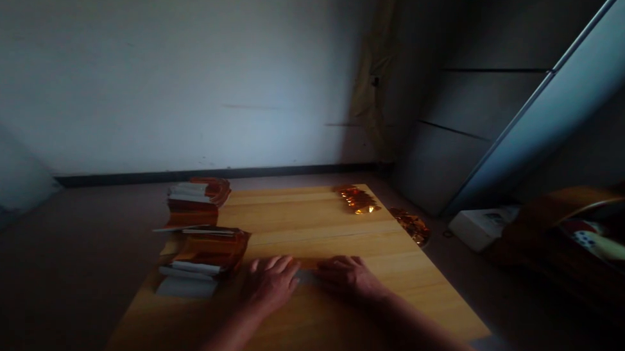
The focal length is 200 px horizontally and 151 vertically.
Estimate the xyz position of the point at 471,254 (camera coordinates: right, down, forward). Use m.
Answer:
(0.862, 0.562, 0.983)

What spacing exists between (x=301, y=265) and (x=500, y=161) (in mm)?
1233

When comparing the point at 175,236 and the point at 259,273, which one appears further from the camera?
the point at 175,236

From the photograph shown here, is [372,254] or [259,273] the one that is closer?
[259,273]

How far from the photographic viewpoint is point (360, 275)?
0.355 metres

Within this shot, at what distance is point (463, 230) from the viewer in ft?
3.563

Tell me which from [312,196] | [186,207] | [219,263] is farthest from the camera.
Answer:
[312,196]

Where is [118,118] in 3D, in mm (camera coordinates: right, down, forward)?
(-1301, -504, 1521)

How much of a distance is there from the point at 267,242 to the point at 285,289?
0.175 metres

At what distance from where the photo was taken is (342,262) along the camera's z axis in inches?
15.43

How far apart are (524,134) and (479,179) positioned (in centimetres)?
34.0

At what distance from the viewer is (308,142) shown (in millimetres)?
1696

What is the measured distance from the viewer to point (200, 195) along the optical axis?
0.551 m

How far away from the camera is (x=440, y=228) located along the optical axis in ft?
3.978

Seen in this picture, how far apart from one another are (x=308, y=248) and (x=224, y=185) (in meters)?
0.372

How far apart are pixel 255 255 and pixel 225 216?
0.642 feet

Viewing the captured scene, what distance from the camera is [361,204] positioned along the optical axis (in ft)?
2.110

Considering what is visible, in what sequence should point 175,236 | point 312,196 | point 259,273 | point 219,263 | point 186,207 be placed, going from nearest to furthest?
point 259,273, point 219,263, point 175,236, point 186,207, point 312,196

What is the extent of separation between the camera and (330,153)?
1818 mm

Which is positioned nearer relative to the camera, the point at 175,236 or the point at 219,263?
the point at 219,263

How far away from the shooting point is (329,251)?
464 millimetres

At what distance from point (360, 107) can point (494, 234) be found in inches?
53.01

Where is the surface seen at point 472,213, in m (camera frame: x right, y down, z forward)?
(0.984, 0.304, 1.148)
